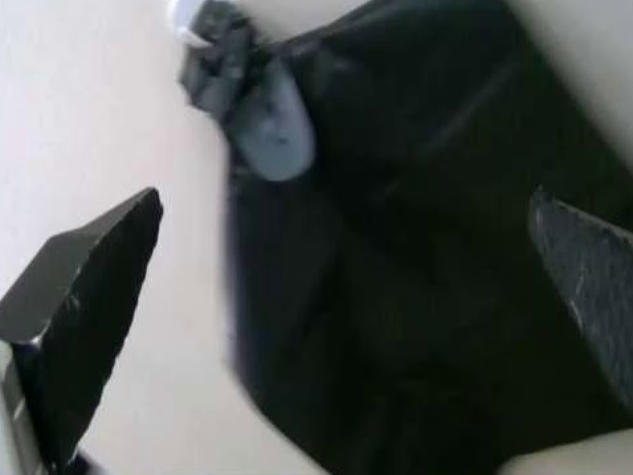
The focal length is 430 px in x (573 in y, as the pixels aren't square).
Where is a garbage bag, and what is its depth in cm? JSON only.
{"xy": [411, 347], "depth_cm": 35.5}
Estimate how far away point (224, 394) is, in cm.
52.7
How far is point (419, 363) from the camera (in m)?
0.358
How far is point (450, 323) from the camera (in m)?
0.340
